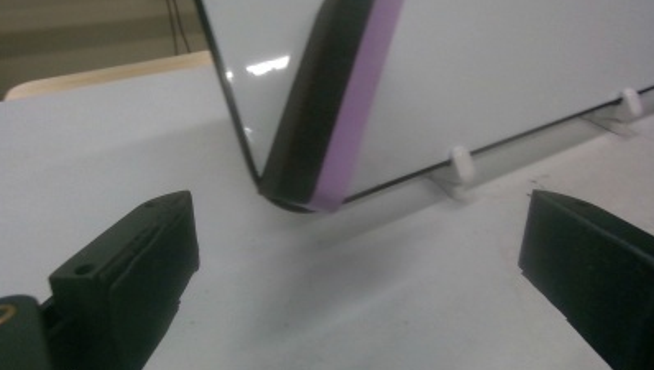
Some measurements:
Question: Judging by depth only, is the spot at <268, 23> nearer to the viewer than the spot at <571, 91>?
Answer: Yep.

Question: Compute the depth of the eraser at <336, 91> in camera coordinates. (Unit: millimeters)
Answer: 145 millimetres.

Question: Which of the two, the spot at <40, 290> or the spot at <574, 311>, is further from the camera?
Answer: The spot at <40, 290>.

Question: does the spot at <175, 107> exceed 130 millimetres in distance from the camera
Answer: Yep.

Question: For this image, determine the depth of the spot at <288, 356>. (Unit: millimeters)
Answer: 165 millimetres.

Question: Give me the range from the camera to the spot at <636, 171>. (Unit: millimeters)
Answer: 257 millimetres.

